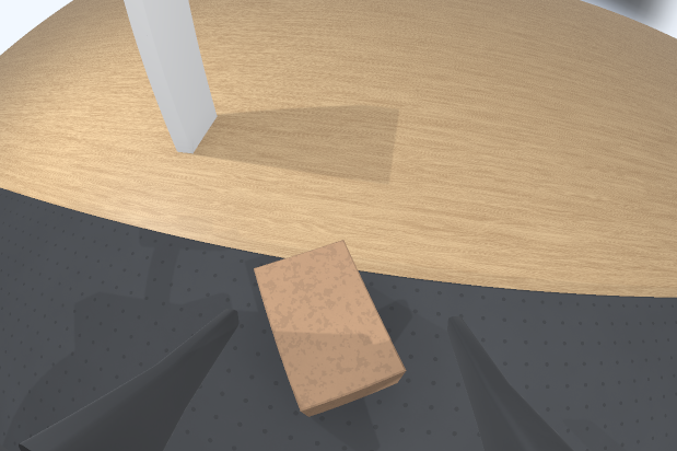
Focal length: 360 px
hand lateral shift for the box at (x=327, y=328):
0.6 centimetres to the left.
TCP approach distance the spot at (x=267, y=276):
1.5 centimetres.
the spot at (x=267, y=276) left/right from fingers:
3.7 centimetres to the left.
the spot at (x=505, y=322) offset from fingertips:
9.1 centimetres to the right / 2.1 centimetres down / 3.6 centimetres forward.
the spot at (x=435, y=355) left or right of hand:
Right.
